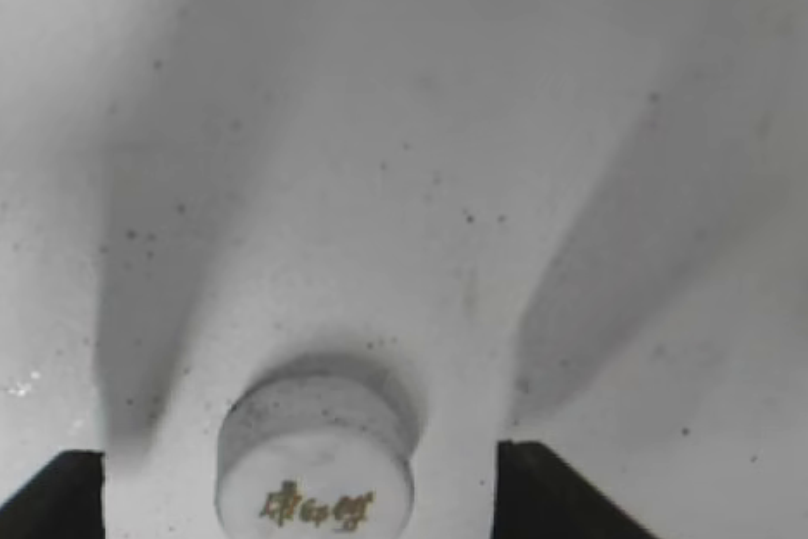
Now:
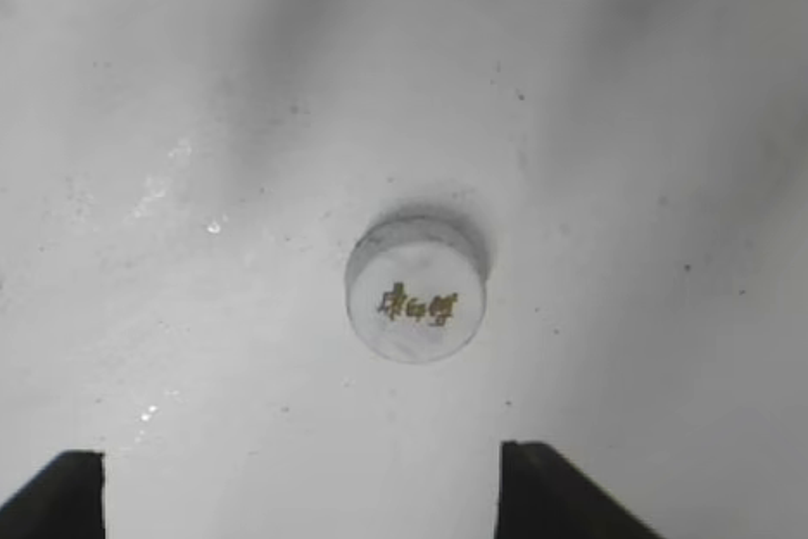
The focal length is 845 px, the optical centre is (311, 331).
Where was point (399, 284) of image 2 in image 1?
[290, 482]
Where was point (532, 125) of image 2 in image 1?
[479, 254]
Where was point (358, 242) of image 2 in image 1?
[233, 406]
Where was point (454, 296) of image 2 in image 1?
[369, 495]
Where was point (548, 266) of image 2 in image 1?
[498, 431]
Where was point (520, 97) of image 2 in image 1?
[462, 218]
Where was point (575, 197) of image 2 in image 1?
[537, 347]
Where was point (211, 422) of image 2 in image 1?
out of view
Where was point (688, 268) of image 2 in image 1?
[684, 431]
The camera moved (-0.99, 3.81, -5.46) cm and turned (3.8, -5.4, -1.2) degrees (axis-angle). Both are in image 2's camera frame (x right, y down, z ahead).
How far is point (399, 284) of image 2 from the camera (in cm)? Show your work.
Match in image 1: (290, 482)
Lens distortion: small
With the camera's turn undone = (290, 482) rotated by (-3.8, 5.4, 1.2) degrees = (366, 541)
Shift in y = 541 - 284 = 257 px
Pixels from centre = 541 - 331 = 210 px
Depth = (focal length · move down - pixels from centre · move ahead) / shift = (845 · 3.81 - 210 · (-5.46)) / 257 = (3219.45 - (-1146.6)) / 257 = 4366.05 / 257 = 17.0 cm
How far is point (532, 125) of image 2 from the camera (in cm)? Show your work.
Match in image 1: (479, 254)
Lens distortion: small
With the camera's turn undone = (479, 254) rotated by (-3.8, 5.4, 1.2) degrees = (564, 314)
Shift in y = 314 - 125 = 189 px
Pixels from centre = 314 - 331 = -17 px
Depth = (focal length · move down - pixels from centre · move ahead) / shift = (845 · 3.81 - (-17) · (-5.46)) / 189 = (3219.45 - 92.82) / 189 = 3126.63 / 189 = 16.5 cm
